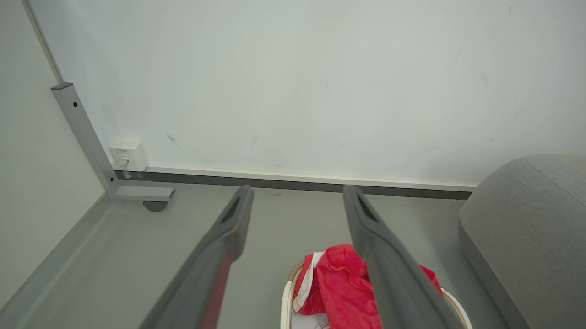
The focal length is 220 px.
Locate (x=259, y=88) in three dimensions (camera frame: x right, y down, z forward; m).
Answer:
(-0.095, -0.241, 0.620)

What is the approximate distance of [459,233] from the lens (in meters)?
0.625

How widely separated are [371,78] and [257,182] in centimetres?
49.7

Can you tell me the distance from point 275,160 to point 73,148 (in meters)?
0.535

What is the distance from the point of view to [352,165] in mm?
775

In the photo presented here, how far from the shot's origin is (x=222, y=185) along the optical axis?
824mm

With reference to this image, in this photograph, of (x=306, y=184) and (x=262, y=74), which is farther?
(x=306, y=184)

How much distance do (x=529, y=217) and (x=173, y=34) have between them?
2.948ft

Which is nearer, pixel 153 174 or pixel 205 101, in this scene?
pixel 205 101

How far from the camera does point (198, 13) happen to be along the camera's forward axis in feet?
1.692

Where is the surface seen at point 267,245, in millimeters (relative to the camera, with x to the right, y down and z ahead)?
(-76, 205, 641)

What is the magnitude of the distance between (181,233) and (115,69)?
49.2cm

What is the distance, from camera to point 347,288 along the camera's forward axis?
423mm

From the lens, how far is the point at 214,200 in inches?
30.10

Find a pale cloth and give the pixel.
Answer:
(311, 320)

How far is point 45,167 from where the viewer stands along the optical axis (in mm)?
452

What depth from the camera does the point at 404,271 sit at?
0.203 feet
